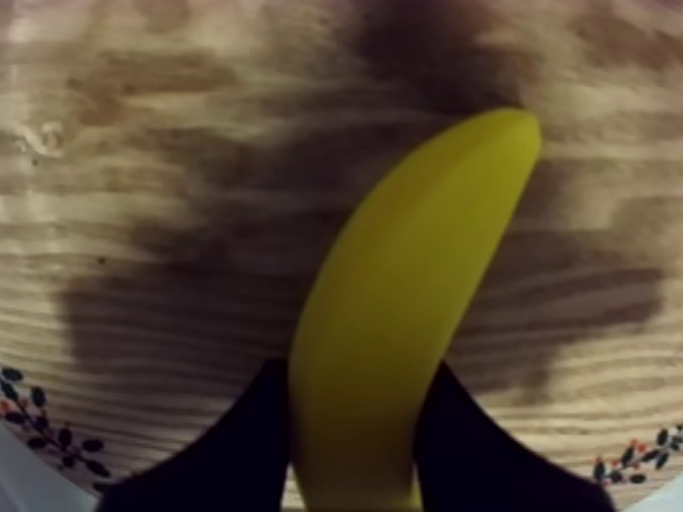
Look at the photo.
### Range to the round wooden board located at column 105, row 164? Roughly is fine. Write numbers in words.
Eleven centimetres

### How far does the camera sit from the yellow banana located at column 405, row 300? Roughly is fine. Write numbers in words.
Nine centimetres

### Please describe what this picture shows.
A dark gripper holds a yellow banana over a rounded surface with a wood-grain look and leafy decorations near its edge.

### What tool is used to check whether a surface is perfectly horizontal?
A spirit level

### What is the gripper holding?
A yellow banana

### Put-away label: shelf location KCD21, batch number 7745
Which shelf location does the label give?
The label gives shelf location KCD21.

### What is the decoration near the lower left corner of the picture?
It is a sprig of dark leaves with small reddish spots.

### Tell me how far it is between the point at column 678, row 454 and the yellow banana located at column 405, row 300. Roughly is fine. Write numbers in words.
Thirteen centimetres

